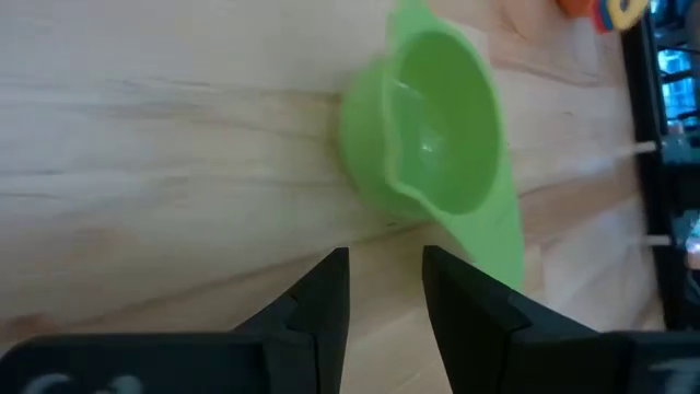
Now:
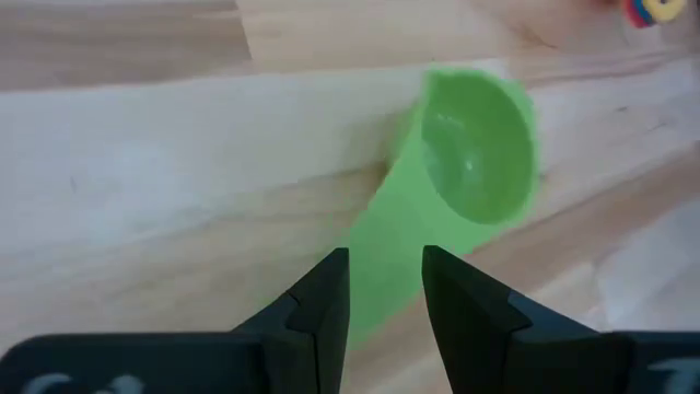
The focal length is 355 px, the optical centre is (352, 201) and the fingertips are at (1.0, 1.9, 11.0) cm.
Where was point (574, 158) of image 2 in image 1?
[530, 147]
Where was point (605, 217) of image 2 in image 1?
[552, 208]
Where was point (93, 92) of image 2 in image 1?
out of view
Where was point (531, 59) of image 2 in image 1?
[504, 41]
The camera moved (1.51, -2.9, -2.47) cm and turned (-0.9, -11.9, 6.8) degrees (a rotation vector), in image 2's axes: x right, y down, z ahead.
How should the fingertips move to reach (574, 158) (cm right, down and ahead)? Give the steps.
Same point in image 1: (530, 147)
Lens distortion: small
Without the rotation = (530, 147) rotated by (0.9, 11.9, -6.8) degrees = (626, 105)
Parallax in y = 105 - 158 = -53 px
Pixels from centre = 105 - 201 = -96 px
Depth = (focal length · move down - pixels from centre · move ahead) / parallax = (355 · (-2.9) - (-96) · (-2.47)) / (-53) = (-1029.5 - 237.12) / (-53) = -1266.62 / (-53) = 23.9 cm
Right of the camera ≈ 15.1 cm
Down from the camera ≈ -3.0 cm
Offset = (right, down, depth) - fingertips = (15.1, -3.0, 23.9) - (1.0, 1.9, 11.0) = (14.1, -4.9, 12.9) cm
Is that point where the fingertips would close? no
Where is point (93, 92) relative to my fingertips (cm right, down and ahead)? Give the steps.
Same point in image 1: out of view, so can't triangulate
Estimated depth ≈ 11.8 cm
Right of the camera = (x - centre x) · depth / focal length = (93 - 352) · 11.8 / 355 = -8.6 cm
Down from the camera = (y - centre y) · depth / focal length = (92 - 201) · 11.8 / 355 = -3.6 cm
Offset = (right, down, depth) - fingertips = (-8.6, -3.6, 11.8) - (1.0, 1.9, 11.0) = (-9.6, -5.5, 0.8) cm
Is that point where the fingertips would close? no
